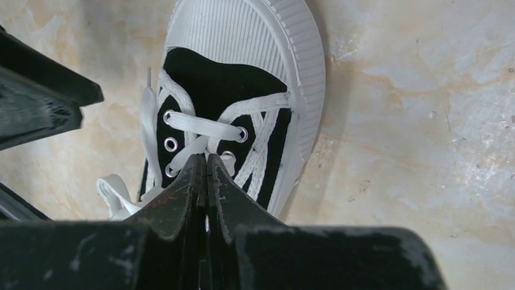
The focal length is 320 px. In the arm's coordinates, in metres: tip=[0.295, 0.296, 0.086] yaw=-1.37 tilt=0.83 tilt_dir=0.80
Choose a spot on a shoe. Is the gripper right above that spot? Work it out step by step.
Shoe: pixel (232, 106)
Where the gripper would land: (230, 146)
Error right in the image ≈ 0.001 m
Error up in the image ≈ 0.022 m
Image right, in the arm's axes = (cos(yaw), sin(yaw)) = (cos(-1.37), sin(-1.37)) = (0.199, -0.980)
Image up, in the arm's axes = (-sin(yaw), cos(yaw)) = (0.980, 0.199)
Move = error right * image right + error up * image up = 0.001 * (0.199, -0.980) + 0.022 * (0.980, 0.199) = (0.022, 0.003) m
New position = tip + move = (0.295, 0.296) + (0.022, 0.003) = (0.317, 0.299) m
Distance to move = sqrt(0.022^2 + 0.003^2) = 0.022 m
Lined up (within 0.02 m)? 0.022 >= 0.02, so no
